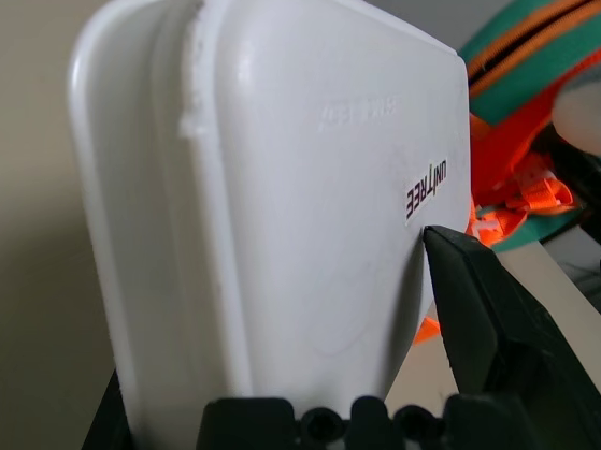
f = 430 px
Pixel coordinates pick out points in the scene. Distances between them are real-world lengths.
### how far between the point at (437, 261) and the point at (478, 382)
It's about 3.8 cm.

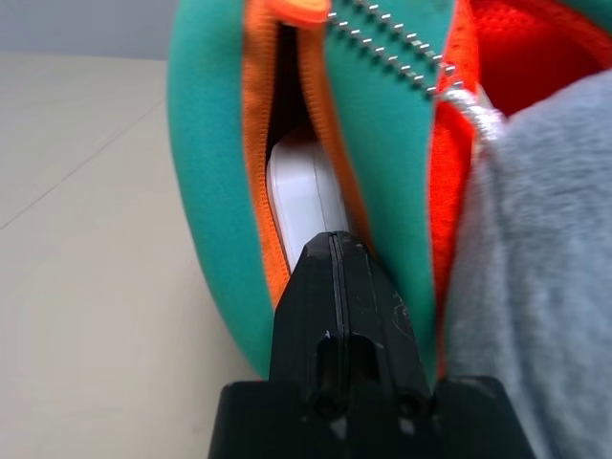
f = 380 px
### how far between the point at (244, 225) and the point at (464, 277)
It's about 6.7 cm.

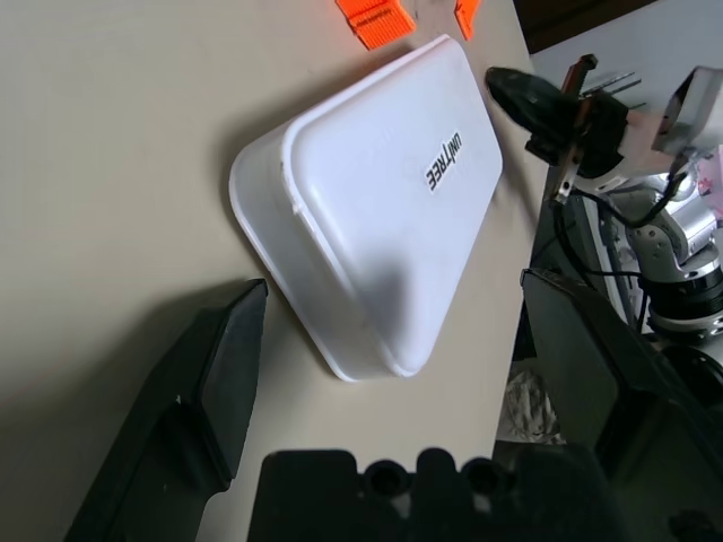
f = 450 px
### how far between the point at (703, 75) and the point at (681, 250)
It's about 15.9 cm.

